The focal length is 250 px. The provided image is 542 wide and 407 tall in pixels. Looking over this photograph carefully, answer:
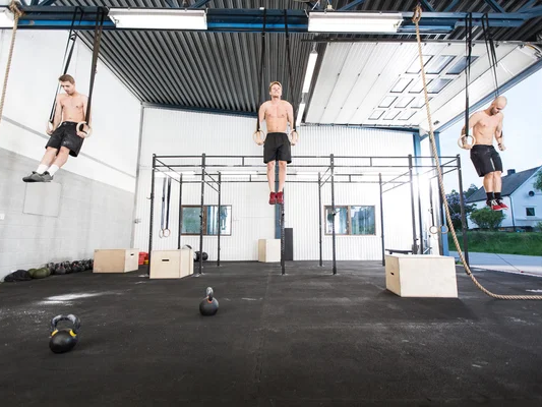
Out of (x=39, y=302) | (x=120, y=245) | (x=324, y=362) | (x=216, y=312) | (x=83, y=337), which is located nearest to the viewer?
(x=324, y=362)

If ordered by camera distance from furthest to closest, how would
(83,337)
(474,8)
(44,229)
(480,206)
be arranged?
1. (480,206)
2. (44,229)
3. (474,8)
4. (83,337)

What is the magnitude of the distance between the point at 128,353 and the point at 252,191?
7978mm

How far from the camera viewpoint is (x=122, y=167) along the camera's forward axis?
8.57 meters

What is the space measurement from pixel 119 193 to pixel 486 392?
9.41 metres

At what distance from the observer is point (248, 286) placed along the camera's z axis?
3.88 metres

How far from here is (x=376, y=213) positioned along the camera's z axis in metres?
9.38

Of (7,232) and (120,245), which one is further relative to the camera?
(120,245)

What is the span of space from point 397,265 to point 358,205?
259 inches

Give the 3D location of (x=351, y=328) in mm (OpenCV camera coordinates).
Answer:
(635, 977, 1969)

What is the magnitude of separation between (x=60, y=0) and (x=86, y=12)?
278 centimetres

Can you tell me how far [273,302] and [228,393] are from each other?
1.71 m

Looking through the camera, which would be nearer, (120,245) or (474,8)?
(474,8)

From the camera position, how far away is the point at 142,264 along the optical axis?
26.0 feet

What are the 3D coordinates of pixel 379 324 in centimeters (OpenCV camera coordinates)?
(90, 99, 206)

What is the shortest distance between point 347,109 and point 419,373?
807 centimetres

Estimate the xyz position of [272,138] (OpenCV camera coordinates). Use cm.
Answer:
(3, -92, 363)

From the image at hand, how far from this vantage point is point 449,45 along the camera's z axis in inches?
204

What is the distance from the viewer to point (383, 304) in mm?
2692

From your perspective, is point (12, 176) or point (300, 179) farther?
point (300, 179)

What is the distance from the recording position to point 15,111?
5.16 meters

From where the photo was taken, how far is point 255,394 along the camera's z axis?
112 centimetres

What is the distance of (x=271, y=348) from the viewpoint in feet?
5.26
